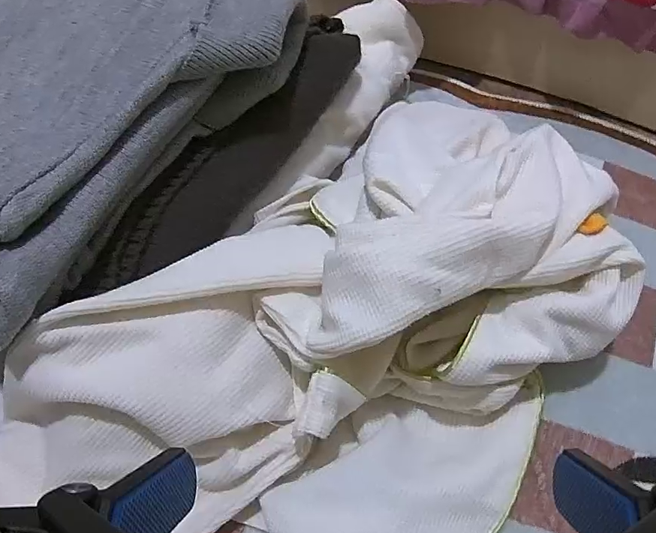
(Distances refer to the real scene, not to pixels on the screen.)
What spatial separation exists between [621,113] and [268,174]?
14.50 inches

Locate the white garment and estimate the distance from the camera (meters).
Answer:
[363,341], 0.258 meters

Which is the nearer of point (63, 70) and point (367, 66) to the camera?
point (63, 70)

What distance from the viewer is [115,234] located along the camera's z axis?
0.30 meters

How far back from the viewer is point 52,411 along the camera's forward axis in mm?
280

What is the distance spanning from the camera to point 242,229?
357 mm

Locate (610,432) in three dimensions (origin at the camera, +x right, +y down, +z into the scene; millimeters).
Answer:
(181, 104, 314)

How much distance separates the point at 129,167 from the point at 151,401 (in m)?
0.12

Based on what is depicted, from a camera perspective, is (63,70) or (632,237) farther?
(632,237)

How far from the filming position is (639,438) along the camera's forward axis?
0.31m

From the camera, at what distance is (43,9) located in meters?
0.30

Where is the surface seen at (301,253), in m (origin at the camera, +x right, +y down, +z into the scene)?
(-0.014, -0.007, 0.300)

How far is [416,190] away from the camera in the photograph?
318mm

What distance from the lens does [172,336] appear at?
279 mm

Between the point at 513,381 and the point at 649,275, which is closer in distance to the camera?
the point at 513,381

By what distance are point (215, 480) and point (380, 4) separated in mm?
417

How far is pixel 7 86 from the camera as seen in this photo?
11.14 inches

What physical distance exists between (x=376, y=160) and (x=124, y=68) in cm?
16.0
